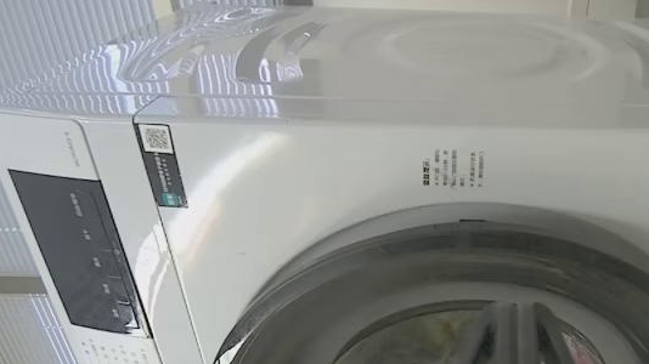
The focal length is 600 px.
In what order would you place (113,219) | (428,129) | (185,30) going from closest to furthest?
(428,129)
(113,219)
(185,30)

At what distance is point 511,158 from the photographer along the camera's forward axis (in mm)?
396

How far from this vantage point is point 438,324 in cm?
47.3

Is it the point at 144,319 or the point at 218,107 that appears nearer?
the point at 218,107

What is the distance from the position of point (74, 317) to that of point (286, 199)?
248mm

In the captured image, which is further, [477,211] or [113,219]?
[113,219]

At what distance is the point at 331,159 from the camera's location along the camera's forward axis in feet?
1.405

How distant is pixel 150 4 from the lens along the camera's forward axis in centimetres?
120.6

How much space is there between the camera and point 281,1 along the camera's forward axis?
1133mm

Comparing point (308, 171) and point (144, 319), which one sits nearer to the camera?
point (308, 171)

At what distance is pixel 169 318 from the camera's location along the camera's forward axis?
1.771ft

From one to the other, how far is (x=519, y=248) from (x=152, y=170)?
0.269m

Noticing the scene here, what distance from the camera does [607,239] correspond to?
0.383 metres

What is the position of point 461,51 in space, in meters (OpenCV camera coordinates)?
(0.127, -0.123, 0.545)

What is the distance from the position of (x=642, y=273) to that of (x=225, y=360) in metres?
0.323

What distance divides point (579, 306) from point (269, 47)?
0.364 meters

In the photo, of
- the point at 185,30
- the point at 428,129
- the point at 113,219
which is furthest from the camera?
the point at 185,30

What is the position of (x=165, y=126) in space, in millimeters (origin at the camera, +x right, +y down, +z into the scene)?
(-103, -37, 455)

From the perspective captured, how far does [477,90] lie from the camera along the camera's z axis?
449 mm

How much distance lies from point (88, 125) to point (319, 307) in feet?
0.675

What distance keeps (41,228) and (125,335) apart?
0.112 metres

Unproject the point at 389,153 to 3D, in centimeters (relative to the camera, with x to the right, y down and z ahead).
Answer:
(4.6, -2.0, 41.7)

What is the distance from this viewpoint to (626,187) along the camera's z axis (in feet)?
1.259
